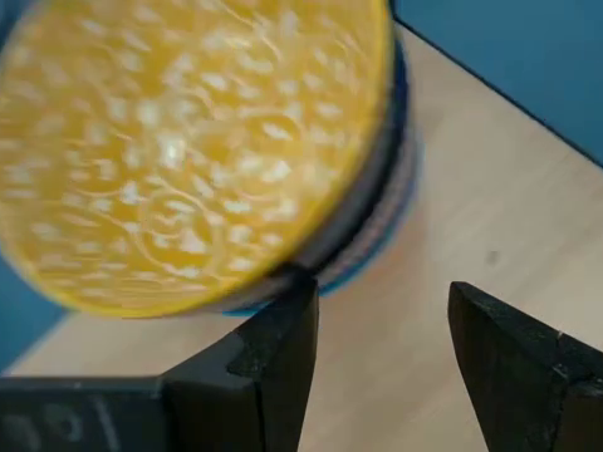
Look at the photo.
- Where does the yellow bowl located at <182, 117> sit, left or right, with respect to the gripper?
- left
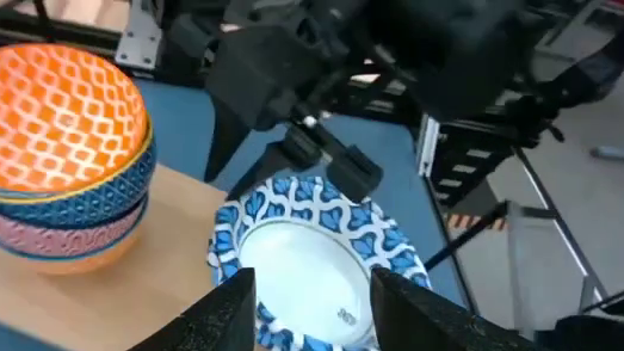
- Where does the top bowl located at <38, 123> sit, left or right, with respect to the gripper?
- left
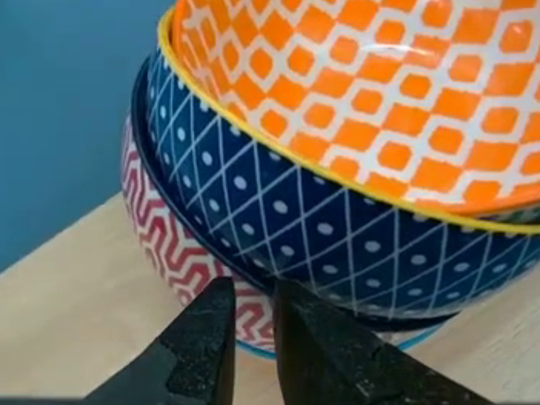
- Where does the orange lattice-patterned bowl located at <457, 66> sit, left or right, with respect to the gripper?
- right
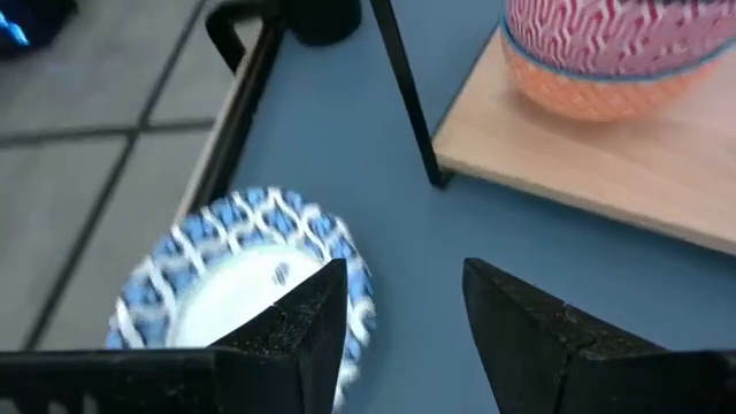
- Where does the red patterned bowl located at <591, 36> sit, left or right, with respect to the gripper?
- right
